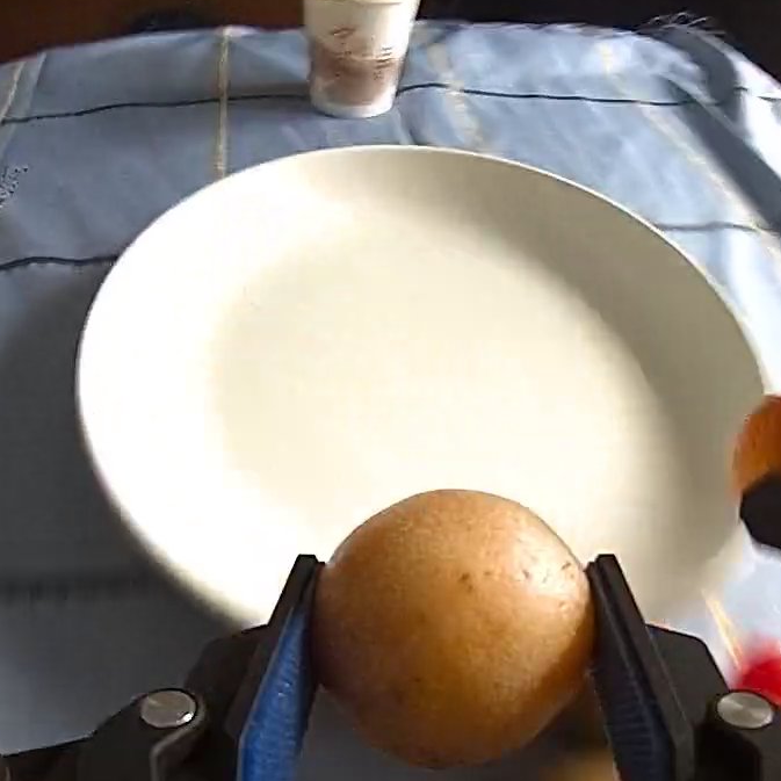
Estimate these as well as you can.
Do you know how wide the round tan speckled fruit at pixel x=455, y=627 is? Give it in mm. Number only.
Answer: 41
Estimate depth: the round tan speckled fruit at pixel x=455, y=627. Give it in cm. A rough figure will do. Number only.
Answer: 9
